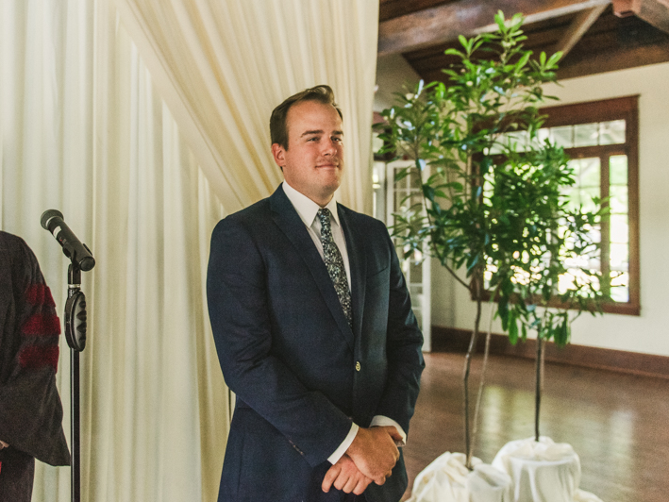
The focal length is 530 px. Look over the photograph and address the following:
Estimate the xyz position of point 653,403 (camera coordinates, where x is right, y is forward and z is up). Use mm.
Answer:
(2682, 4499, -1283)

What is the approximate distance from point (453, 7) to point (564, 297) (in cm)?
292

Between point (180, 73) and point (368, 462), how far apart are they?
1.21 meters

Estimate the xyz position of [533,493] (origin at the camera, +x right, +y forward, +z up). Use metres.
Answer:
(0.92, 2.46, -1.12)

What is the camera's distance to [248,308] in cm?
124

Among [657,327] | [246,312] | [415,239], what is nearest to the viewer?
[246,312]

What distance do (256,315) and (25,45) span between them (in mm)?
986

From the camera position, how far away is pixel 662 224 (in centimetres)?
530

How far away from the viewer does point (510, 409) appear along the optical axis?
4.36m

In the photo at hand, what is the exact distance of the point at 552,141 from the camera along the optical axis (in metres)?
5.85

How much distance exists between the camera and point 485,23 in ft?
13.9

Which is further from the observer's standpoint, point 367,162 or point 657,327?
point 657,327

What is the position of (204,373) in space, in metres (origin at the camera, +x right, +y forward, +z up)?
(-0.44, 1.75, -0.41)

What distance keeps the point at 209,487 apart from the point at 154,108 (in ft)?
4.05

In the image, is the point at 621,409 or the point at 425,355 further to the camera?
the point at 425,355

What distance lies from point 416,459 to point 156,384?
223 centimetres

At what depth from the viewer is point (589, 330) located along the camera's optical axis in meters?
5.72

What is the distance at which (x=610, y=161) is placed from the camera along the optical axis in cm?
564

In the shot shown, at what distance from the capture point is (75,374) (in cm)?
114

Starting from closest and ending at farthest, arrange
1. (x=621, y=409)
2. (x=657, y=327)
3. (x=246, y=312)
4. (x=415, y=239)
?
(x=246, y=312)
(x=415, y=239)
(x=621, y=409)
(x=657, y=327)

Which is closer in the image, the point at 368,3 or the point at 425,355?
the point at 368,3

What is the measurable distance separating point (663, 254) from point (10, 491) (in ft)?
19.0

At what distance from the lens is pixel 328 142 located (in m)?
1.42
